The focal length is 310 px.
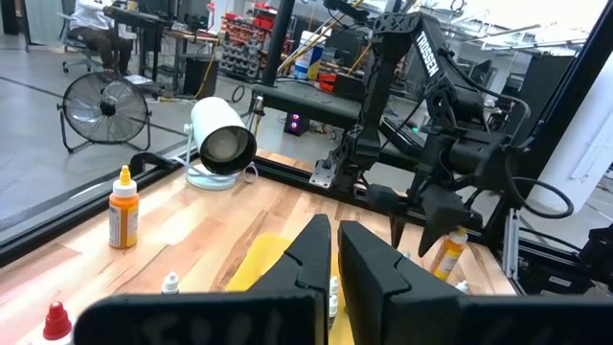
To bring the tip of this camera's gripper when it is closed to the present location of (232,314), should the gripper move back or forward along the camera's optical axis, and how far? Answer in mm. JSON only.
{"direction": "back", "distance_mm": 75}

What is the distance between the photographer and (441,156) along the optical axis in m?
0.442

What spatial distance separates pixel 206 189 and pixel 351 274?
0.622 m

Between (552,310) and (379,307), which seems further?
(379,307)

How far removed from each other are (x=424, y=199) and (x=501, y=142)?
0.126 m

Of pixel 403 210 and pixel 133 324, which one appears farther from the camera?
pixel 403 210

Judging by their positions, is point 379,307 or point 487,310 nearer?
point 487,310

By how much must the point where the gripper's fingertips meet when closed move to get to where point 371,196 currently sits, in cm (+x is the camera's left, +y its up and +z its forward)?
(-9.1, -1.6, 39.6)

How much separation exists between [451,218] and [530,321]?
42.2cm

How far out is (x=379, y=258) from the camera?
7.3cm

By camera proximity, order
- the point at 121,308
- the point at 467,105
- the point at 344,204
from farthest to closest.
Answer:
the point at 344,204 > the point at 467,105 > the point at 121,308

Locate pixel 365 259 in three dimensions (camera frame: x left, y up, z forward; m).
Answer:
(-0.013, -0.020, 0.073)

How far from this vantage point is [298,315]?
0.113 feet

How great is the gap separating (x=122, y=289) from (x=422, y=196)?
423 millimetres

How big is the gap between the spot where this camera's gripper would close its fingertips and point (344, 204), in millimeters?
639

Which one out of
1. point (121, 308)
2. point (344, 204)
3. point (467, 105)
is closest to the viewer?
point (121, 308)

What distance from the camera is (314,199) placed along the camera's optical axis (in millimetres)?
735

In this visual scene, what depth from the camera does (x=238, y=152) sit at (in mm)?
667

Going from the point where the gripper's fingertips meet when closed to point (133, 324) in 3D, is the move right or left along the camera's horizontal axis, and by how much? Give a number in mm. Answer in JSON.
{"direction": "left", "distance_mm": 30}

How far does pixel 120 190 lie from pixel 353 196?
1.586ft

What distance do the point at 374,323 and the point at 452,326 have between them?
0.099ft

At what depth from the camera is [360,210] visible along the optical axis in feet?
2.422

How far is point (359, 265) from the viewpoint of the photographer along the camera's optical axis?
2.97 inches

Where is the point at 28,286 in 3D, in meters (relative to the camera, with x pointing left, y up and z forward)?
(0.325, -0.128, 0.355)

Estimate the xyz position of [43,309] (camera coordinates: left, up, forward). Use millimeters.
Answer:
(289, -146, 334)

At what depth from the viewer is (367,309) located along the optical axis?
7.1cm

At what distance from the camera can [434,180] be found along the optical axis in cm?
45.6
